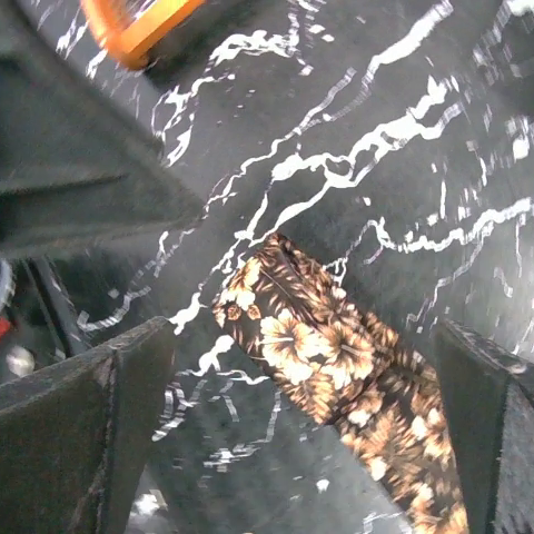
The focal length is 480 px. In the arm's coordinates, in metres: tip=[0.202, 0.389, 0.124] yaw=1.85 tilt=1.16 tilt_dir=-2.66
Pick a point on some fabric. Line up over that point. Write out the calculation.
Fabric: pixel (356, 381)
Where the gripper would land: (390, 350)
Offset right in the picture ≈ -0.010 m
Offset up in the picture ≈ -0.014 m
Picture right, in the arm's axes = (cos(yaw), sin(yaw)) = (cos(1.85), sin(1.85)) = (-0.276, 0.961)
Picture up, in the arm's axes = (-sin(yaw), cos(yaw)) = (-0.961, -0.276)
Move = offset right · picture right + offset up · picture up = -0.010 · (-0.276, 0.961) + (-0.014) · (-0.961, -0.276) = (0.016, -0.006) m
New position = tip + move = (0.202, 0.389) + (0.016, -0.006) = (0.218, 0.383) m
Distance to move = √(0.016² + (-0.006)²) = 0.017 m
Lined up before the move (within 0.02 m)? 0.017 < 0.02, so yes
